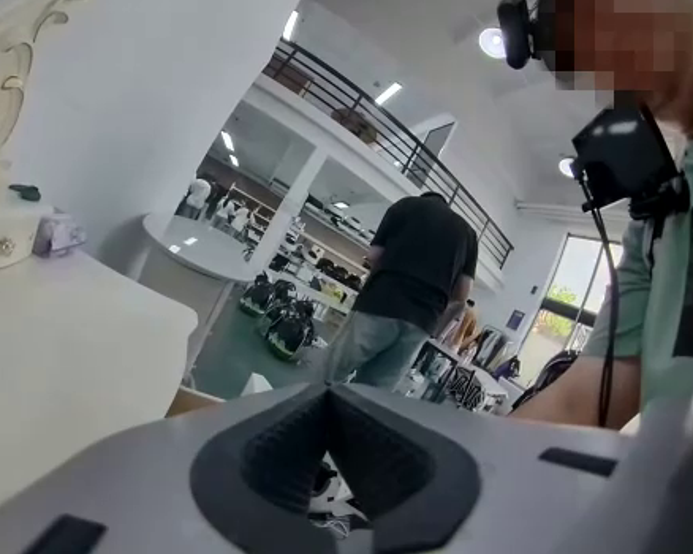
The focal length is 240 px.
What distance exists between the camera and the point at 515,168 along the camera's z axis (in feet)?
17.590

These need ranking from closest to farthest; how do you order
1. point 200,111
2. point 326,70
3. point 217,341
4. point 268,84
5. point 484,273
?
point 200,111 → point 217,341 → point 268,84 → point 326,70 → point 484,273

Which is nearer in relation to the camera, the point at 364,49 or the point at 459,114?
the point at 364,49

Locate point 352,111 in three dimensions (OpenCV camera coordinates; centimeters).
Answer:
(13.7, -273.9, 346.6)

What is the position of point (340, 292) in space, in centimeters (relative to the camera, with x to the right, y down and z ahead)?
(-9.5, 26.6, 417.5)

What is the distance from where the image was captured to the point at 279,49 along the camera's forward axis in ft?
8.827

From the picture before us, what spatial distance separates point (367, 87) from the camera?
429.8 centimetres

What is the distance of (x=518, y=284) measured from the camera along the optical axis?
221.01 inches

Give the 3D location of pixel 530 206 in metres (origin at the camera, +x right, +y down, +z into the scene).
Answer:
(5.034, -1.843, 5.542)

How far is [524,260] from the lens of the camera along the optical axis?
18.594 ft

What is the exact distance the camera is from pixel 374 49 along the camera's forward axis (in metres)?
3.659

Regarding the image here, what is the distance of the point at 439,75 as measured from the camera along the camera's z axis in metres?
3.902

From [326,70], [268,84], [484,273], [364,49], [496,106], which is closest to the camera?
[268,84]

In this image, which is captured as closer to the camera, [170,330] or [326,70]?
[170,330]

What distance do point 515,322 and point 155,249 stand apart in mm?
6897

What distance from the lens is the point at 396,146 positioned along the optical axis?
3977 mm

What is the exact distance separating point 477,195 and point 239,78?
5.635 metres

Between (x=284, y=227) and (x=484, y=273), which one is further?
(x=484, y=273)

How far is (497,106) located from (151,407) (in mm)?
6731

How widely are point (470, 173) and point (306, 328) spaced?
5164mm

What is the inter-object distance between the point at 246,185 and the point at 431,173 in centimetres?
411.1

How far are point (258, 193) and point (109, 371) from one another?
5.624m

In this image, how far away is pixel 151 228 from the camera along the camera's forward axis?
767 millimetres
